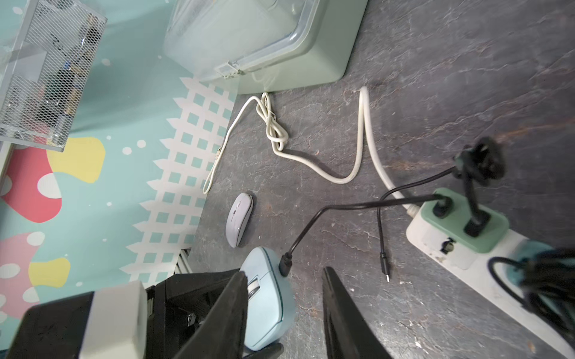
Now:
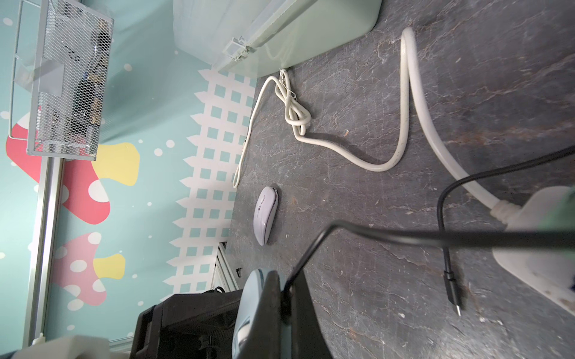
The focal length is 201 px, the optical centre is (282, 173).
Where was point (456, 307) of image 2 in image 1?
[386, 276]
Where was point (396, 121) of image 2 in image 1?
[353, 148]
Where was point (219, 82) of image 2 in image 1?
[199, 91]
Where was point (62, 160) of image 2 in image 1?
[12, 147]
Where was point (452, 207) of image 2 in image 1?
[386, 210]
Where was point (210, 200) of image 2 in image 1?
[177, 205]
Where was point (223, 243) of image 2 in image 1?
[185, 250]
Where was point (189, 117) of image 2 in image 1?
[165, 120]
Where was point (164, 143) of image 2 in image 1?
[135, 142]
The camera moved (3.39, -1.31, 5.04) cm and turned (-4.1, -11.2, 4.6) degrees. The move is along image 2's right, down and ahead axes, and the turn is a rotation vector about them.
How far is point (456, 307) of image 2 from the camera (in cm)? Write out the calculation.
In image 1: (386, 276)
Lens distortion: small, but non-square pixels can throw off triangulation
Depth by eye ~ 14.9 cm
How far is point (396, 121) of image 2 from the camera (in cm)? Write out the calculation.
In image 1: (353, 148)
Lens distortion: small
Without the rotation = (353, 148) rotated by (4.1, 11.2, -4.6) degrees = (399, 122)
Parallax in x = 399 - 396 = 3 px, too small to triangulate
Depth by eye ~ 20.9 cm
